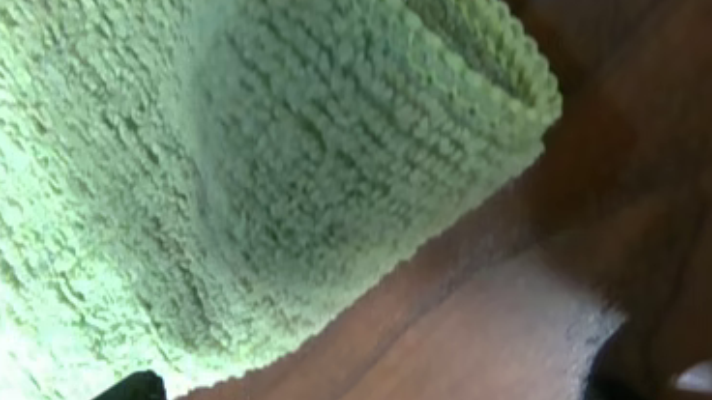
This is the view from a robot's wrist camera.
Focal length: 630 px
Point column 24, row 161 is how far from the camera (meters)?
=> approximately 0.119 metres
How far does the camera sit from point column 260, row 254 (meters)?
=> approximately 0.101 metres
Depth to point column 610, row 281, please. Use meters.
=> approximately 0.084 metres
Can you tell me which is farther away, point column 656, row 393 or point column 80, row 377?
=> point column 80, row 377
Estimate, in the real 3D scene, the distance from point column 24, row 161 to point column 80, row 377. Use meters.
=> approximately 0.051 metres
